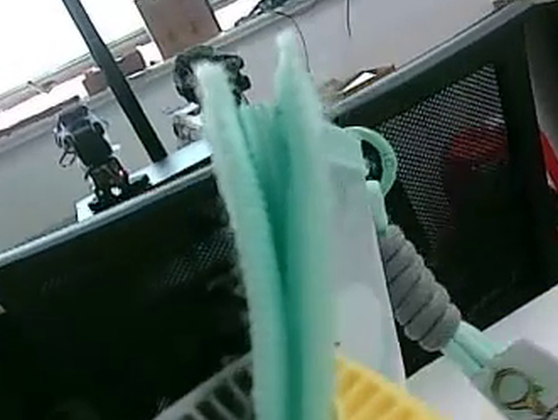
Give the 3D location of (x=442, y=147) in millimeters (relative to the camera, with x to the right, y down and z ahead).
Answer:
(135, -52, 620)

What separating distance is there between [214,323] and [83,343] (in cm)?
9.5

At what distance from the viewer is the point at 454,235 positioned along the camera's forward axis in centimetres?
64.6

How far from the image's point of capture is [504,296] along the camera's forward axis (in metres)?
0.68

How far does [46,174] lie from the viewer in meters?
1.81

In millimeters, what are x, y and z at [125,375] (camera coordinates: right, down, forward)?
(-116, 126, 587)

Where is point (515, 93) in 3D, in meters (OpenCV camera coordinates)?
(0.193, -0.095, 0.612)

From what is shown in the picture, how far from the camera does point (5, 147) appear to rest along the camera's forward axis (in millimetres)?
1803

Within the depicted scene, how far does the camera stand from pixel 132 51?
77.72 inches

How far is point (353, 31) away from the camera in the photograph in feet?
6.67

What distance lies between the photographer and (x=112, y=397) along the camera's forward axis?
0.59 m

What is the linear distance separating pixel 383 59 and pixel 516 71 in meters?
1.47

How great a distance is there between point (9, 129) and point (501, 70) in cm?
149.3

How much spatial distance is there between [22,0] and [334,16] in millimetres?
769

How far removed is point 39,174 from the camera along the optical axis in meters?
1.81

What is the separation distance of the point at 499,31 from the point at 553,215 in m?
0.18

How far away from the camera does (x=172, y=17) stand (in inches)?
75.35
